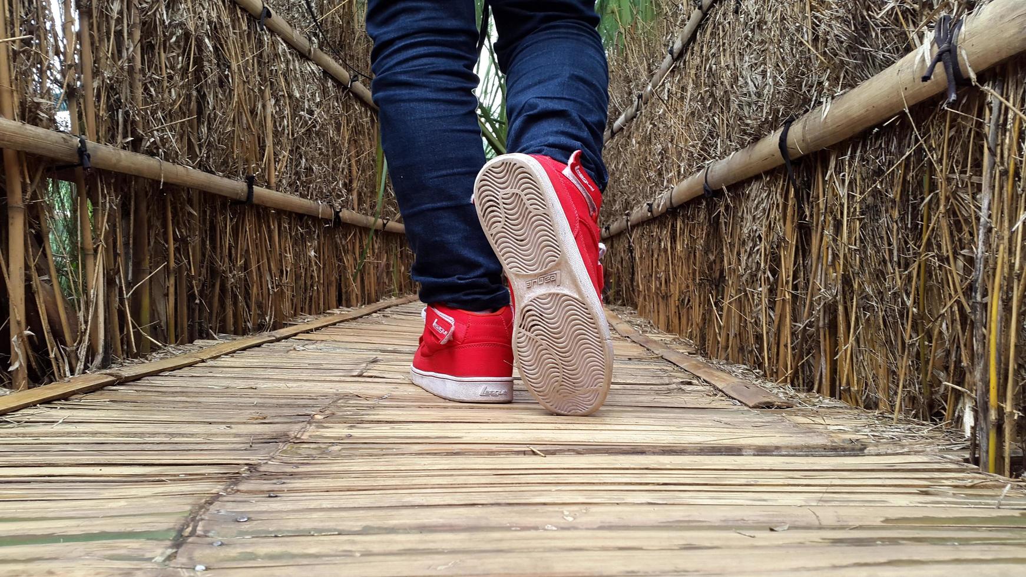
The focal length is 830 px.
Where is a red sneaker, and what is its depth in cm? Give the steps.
Pixel: (550, 276)
Edge pixels: (525, 155), (579, 413)
Size in the image = √((579 - 525)² + (413 - 155)²) = 264 px
Actual size ≈ 29.2 cm
Distance = focal length × actual size / size in the image = 830 × 29.2 / 264 = 91.8 cm
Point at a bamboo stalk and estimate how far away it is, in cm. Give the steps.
Pixel: (977, 285)
Edge pixels: (981, 466), (993, 100)
Size in the image = √((993 - 981)² + (466 - 100)²) = 366 px
Actual size ≈ 32.4 cm
Distance = focal length × actual size / size in the image = 830 × 32.4 / 366 = 73.5 cm
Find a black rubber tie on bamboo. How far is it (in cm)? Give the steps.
Pixel: (947, 55)
Edge pixels: (945, 15), (949, 103)
Size in the image = √((949 - 945)² + (103 - 15)²) = 88 px
Actual size ≈ 8.2 cm
Distance = focal length × actual size / size in the image = 830 × 8.2 / 88 = 77.3 cm
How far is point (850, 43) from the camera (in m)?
0.966
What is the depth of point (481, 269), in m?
1.024
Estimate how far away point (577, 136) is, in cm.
99.9
